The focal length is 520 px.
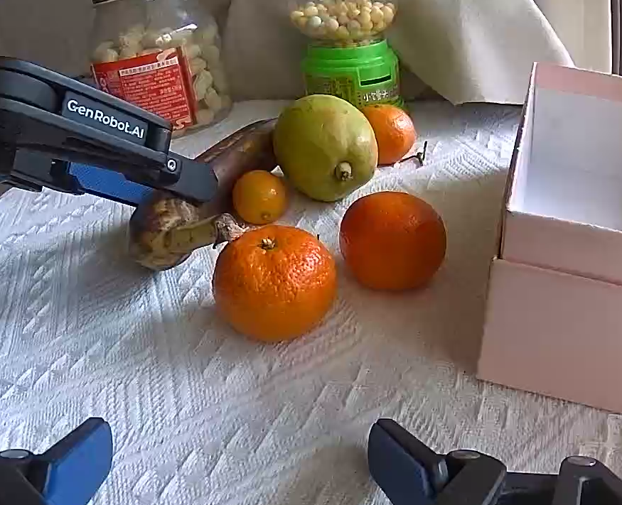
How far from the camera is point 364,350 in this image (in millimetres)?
203

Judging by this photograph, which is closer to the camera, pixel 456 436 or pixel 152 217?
pixel 456 436

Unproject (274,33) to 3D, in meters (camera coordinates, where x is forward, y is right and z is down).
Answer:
(0.446, -0.028, -0.197)

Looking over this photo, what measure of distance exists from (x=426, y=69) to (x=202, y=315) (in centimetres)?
27.7

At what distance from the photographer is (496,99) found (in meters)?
0.369

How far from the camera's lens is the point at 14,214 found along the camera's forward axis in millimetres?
352

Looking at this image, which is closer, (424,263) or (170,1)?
(424,263)

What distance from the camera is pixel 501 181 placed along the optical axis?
1.019 feet

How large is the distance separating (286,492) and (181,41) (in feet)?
1.223

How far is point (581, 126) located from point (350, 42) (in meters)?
0.179

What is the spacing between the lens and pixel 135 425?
0.179 metres

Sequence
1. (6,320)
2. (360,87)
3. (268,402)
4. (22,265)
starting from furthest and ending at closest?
(360,87)
(22,265)
(6,320)
(268,402)

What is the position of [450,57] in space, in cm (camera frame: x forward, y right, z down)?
(37.1, 10.7, -14.6)

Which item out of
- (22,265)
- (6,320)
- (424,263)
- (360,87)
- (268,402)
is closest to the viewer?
(268,402)

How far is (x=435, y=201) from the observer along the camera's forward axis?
295 millimetres

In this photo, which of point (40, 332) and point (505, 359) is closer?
point (505, 359)

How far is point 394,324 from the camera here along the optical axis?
0.213m

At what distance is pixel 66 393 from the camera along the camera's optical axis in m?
0.194

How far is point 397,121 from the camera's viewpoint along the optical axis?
0.330 m

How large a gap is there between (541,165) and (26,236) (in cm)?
34.0

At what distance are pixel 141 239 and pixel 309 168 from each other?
9.9 centimetres

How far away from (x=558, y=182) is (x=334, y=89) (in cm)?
17.8

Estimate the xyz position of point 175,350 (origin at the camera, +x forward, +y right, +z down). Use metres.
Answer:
(0.212, -0.056, 0.040)
